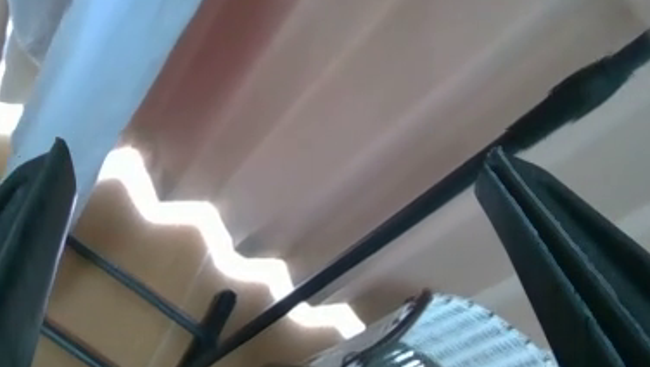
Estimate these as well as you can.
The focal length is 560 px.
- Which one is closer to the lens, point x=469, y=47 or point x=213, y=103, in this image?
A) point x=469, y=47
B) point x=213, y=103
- A
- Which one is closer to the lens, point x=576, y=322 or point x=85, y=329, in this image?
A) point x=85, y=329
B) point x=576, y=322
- B
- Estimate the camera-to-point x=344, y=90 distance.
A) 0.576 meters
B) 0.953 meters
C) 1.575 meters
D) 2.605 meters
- B
